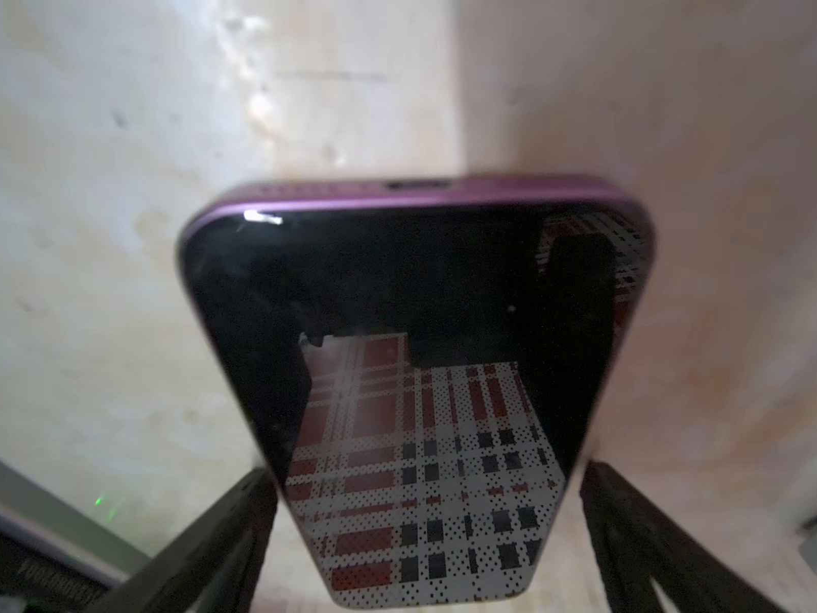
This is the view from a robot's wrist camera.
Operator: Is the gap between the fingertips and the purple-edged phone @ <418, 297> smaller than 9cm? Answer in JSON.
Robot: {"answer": true}
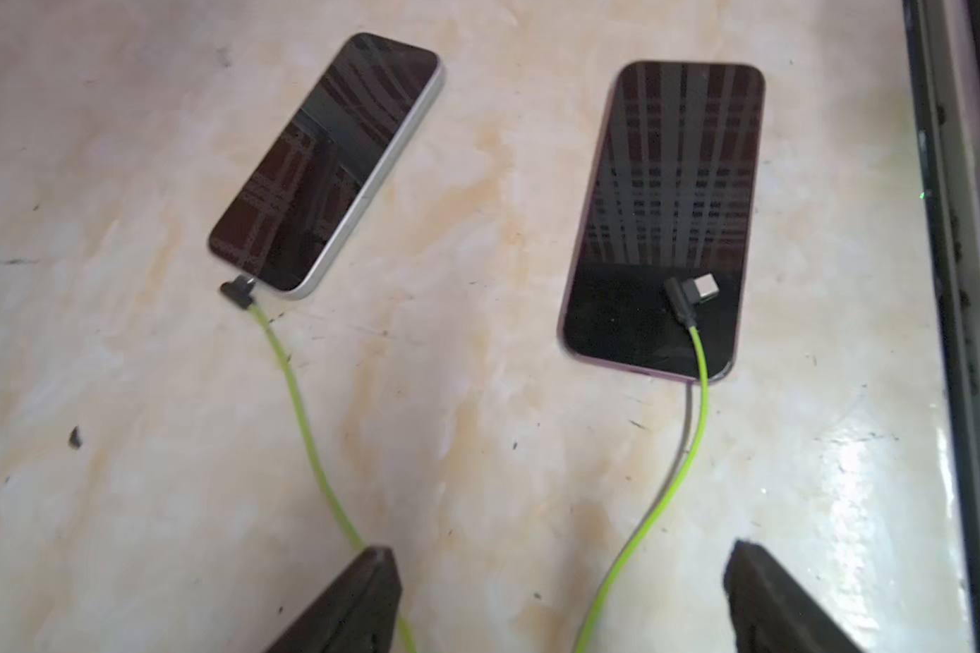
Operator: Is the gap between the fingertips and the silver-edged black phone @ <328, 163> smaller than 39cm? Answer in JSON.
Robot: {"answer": true}
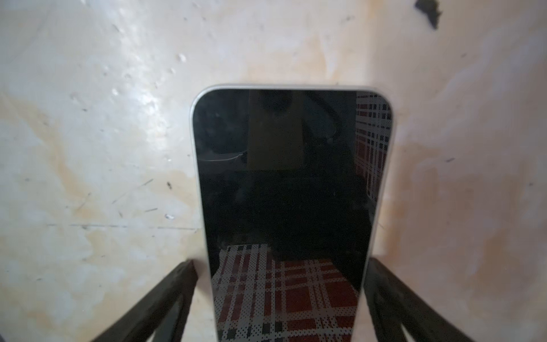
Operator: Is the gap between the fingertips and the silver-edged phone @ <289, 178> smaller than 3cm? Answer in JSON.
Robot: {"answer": false}
